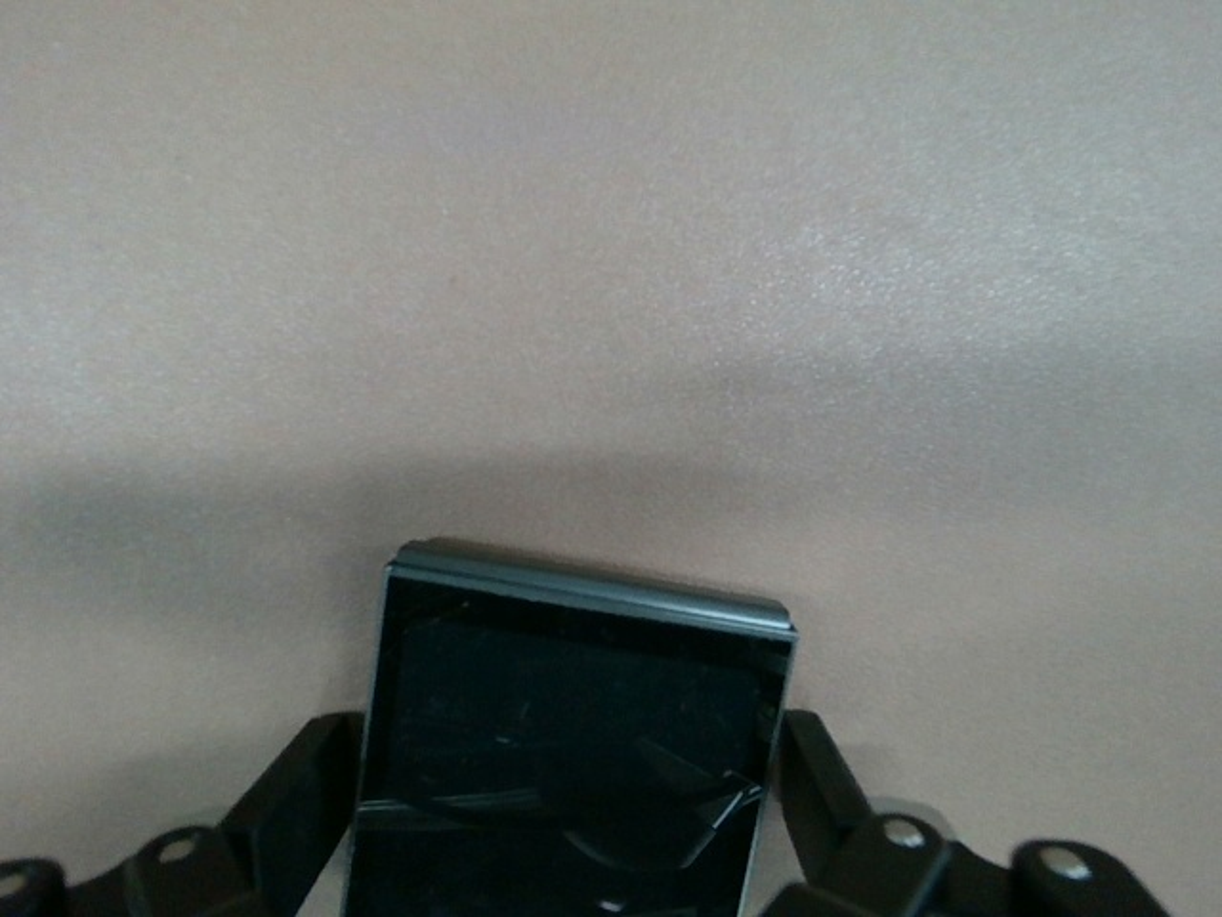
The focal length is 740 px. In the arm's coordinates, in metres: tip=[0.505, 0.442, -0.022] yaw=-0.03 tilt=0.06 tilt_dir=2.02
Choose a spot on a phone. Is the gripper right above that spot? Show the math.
Phone: pixel (571, 747)
Where the gripper would land: (566, 730)
Error right in the picture ≈ 0.005 m
Error up in the picture ≈ 0.012 m (as if seen from straight overhead; perspective puts the point's pixel below the landing spot)
Picture right, in the arm's axes = (cos(yaw), sin(yaw)) = (cos(-0.03), sin(-0.03)) = (1.000, -0.030)
Picture up, in the arm's axes = (-sin(yaw), cos(yaw)) = (0.030, 1.000)
Move = error right · picture right + error up · picture up = 0.005 · (1.000, -0.030) + 0.012 · (0.030, 1.000) = (0.005, 0.012) m
Goal = tip + move = (0.505, 0.442) + (0.005, 0.012) = (0.510, 0.454) m
Distance to move = √(0.005² + 0.012²) = 0.013 m
Lined up (within 0.02 m)? 0.013 < 0.02, so yes
